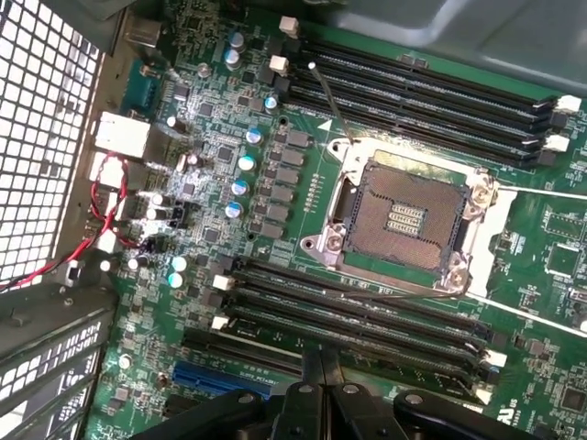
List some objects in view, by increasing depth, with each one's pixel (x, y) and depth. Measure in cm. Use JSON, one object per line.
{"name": "silver capacitor", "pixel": [158, 199], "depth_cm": 19.2}
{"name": "silver capacitor", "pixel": [237, 39], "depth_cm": 19.3}
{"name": "silver capacitor", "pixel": [152, 214], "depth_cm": 19.3}
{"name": "silver capacitor", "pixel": [232, 59], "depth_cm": 19.3}
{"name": "silver capacitor", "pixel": [271, 103], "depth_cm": 19.3}
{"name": "black RAM slot", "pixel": [476, 346], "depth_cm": 19.4}
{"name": "black RAM slot", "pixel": [496, 96], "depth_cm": 19.4}
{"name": "silver capacitor", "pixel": [178, 126], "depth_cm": 19.5}
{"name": "black RAM slot", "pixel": [469, 127], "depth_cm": 19.6}
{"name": "black RAM slot", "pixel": [196, 339], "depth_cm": 19.6}
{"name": "silver capacitor", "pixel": [138, 261], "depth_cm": 19.6}
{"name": "black RAM slot", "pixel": [335, 72], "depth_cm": 19.7}
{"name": "black RAM slot", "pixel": [367, 118], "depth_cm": 19.7}
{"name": "blue PCIe slot", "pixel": [184, 373], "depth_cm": 19.7}
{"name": "black RAM slot", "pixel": [465, 360], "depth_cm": 19.8}
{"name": "black RAM slot", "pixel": [246, 266], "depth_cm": 19.8}
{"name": "black RAM slot", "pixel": [175, 404], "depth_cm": 20.0}
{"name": "black RAM slot", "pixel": [401, 359], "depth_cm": 20.4}
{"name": "green motherboard", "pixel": [294, 236], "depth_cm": 20.4}

